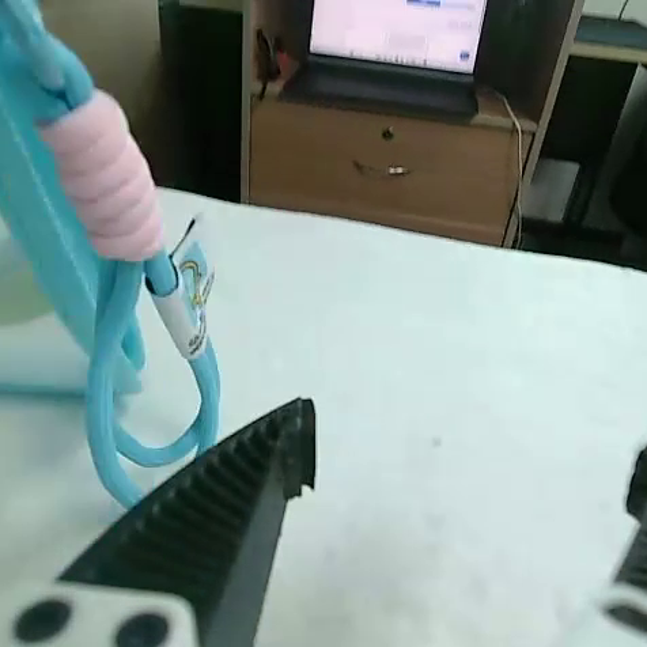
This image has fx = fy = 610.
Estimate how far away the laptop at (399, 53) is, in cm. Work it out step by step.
Actual span ≈ 34.1 cm
Opposite edges: (310, 46), (474, 60)
Span in the image = √((474 - 310)² + (60 - 46)²) = 165 px
Depth = focal length · actual span / span in the image = 610 · 34.1 / 165 = 126.1 cm
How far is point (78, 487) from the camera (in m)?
0.21
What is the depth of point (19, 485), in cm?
20.5
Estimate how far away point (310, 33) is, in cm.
128.7
